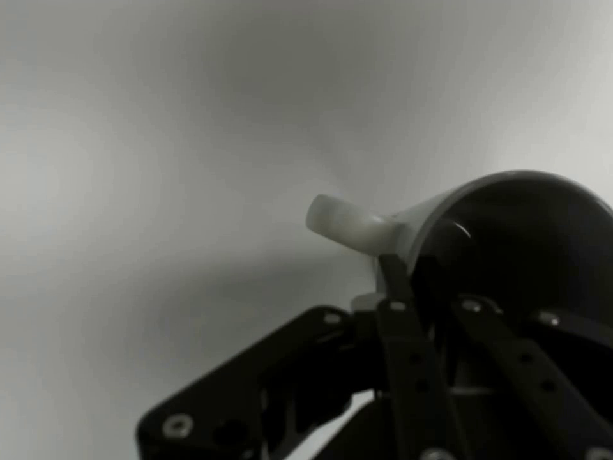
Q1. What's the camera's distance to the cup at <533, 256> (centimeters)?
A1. Around 21.9 cm

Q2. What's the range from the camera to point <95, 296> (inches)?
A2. Around 11.2 in

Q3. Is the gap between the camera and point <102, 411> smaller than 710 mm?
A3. Yes

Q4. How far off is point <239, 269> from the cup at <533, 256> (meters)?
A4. Around 0.161 m

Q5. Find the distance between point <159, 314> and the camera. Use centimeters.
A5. Around 28.4 cm

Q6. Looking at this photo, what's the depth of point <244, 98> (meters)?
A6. Around 0.278 m

